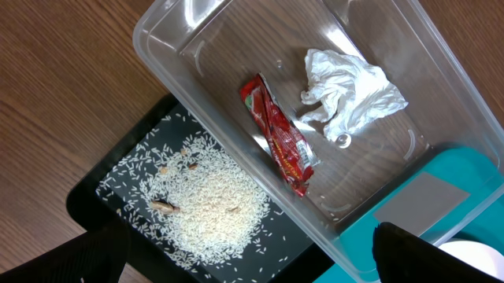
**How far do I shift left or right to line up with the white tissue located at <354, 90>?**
9.8 centimeters to the right

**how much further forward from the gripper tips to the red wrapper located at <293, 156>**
Approx. 18.3 centimeters

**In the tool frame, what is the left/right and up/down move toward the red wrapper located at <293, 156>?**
4.5 centimeters to the right and 6.9 centimeters down

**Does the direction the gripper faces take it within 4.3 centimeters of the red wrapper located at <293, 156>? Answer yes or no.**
No

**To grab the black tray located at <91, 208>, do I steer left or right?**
Left

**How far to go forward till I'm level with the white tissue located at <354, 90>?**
Approx. 17.3 centimeters

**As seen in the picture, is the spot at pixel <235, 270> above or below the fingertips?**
Below

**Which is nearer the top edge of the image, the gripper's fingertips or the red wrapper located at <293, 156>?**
The red wrapper located at <293, 156>

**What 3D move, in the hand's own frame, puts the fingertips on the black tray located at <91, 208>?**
18.9 centimeters to the left, 12.8 centimeters down and 16.0 centimeters forward

